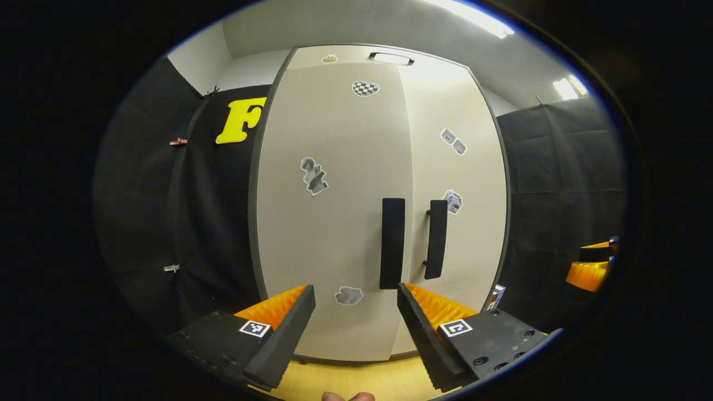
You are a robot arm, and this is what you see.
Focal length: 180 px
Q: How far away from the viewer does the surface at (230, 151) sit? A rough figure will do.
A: 27 inches
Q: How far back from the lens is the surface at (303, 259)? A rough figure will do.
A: 10 inches
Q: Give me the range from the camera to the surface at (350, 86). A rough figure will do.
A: 11 inches
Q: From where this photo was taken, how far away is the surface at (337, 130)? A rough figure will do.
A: 11 inches
